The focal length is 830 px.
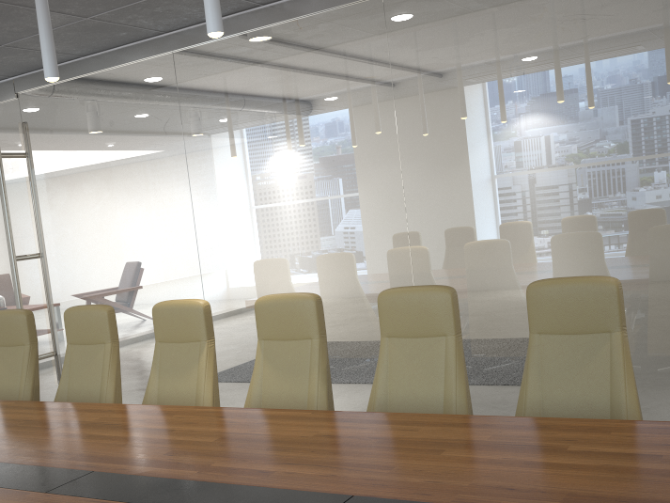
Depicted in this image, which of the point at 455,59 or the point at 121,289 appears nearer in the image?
the point at 455,59

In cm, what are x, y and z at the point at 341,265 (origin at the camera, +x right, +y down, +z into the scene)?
(5, 11, 654)

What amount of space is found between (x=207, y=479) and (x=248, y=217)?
13.1ft

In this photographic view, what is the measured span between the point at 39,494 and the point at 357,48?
4200mm

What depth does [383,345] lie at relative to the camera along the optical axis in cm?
441

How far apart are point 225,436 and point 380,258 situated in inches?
114

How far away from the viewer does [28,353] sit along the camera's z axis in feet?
19.0

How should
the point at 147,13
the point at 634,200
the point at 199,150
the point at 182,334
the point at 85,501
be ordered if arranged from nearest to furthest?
the point at 85,501 → the point at 182,334 → the point at 634,200 → the point at 147,13 → the point at 199,150

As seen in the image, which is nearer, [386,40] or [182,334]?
[182,334]

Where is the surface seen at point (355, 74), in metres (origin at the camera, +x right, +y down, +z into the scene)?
(0.15, -1.32, 6.31)

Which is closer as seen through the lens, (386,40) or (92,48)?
(386,40)

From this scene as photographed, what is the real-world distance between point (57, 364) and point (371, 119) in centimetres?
421

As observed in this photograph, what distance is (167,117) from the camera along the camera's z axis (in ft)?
23.7

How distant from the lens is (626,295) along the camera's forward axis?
5.53m

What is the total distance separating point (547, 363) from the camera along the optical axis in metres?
3.97

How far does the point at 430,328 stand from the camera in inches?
168

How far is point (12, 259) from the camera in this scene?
812 centimetres

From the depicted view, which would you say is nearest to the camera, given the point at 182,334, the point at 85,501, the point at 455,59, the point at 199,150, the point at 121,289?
the point at 85,501

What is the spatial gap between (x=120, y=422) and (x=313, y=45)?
3470 millimetres

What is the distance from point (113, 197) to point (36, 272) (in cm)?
134

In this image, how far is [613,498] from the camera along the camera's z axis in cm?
252

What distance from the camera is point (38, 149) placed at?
806cm

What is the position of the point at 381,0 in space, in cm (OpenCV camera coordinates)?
(33, -183, 616)
